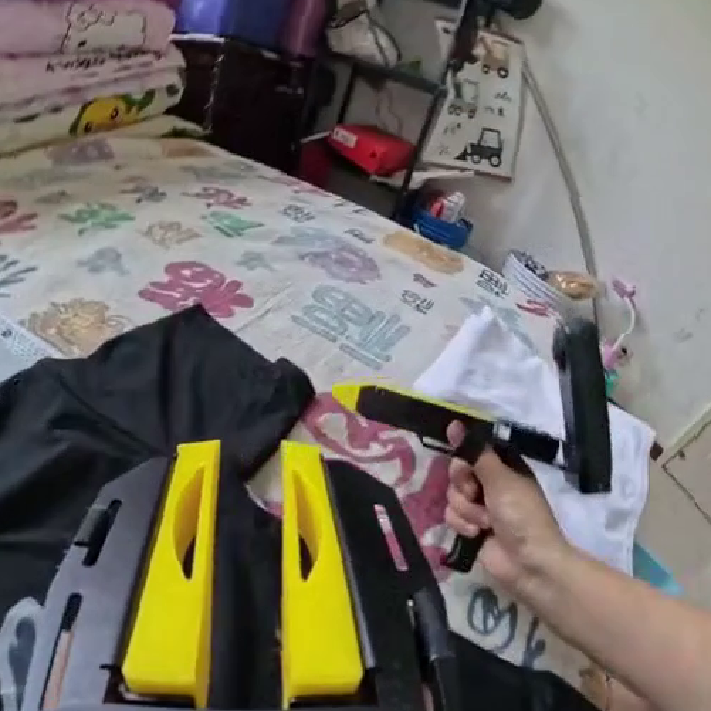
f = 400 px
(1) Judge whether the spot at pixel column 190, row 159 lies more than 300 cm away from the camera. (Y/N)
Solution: N
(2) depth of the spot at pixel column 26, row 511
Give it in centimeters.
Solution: 21.8 cm
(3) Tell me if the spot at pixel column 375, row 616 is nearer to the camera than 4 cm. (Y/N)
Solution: N
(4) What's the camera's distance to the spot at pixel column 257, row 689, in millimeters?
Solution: 208 mm
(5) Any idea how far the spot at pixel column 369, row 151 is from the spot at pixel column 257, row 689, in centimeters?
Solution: 207.6 cm
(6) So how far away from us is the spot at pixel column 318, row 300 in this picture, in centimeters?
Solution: 67.3 cm
